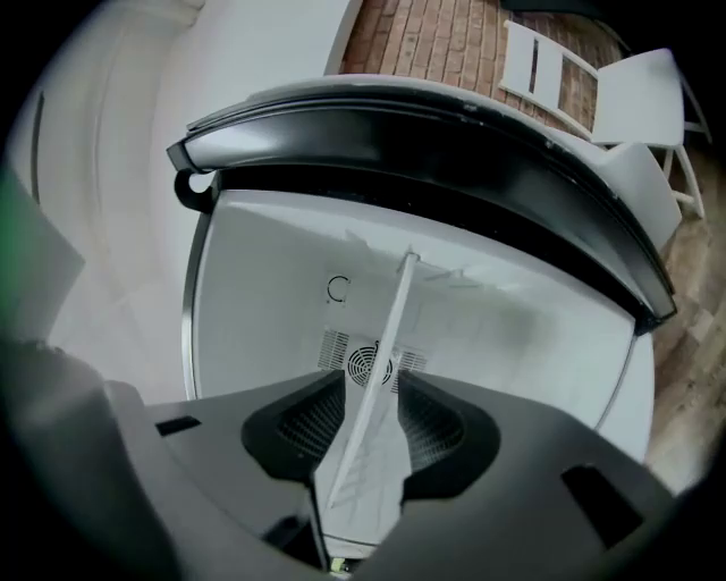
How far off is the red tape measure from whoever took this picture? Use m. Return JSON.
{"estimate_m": null}

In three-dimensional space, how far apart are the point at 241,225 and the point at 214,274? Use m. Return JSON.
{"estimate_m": 0.05}

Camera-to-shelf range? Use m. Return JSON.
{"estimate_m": 0.13}

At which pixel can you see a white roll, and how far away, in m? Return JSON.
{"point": null, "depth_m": null}

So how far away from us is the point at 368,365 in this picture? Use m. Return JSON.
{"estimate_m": 0.28}

